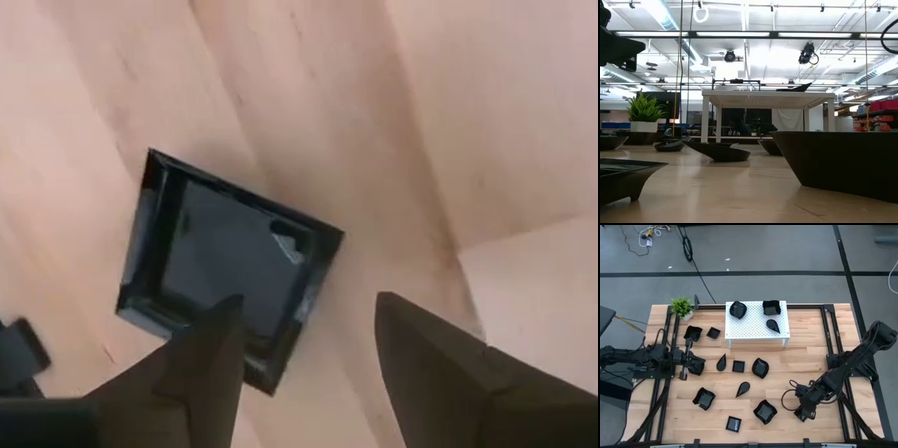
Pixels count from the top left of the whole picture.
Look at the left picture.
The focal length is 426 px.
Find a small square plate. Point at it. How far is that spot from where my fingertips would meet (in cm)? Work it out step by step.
Where the fingertips would meet: at (316, 311), depth ~ 10.9 cm
Small square plate: at (225, 267), depth ~ 14.5 cm
Ahead = object depth - fingertip depth = 14.5 - 10.9 = 3.6 cm
Right of the fingertips ~ -2.8 cm
Down from the fingertips ~ -0.9 cm
Straight-line distance = sqrt(ahead**2 + right**2 + down**2) = sqrt(3.6**2 + (-2.8)**2 + (-0.9)**2) = 4.6 cm
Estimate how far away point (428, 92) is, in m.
0.118
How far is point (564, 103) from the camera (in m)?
0.110
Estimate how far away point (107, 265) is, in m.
0.170
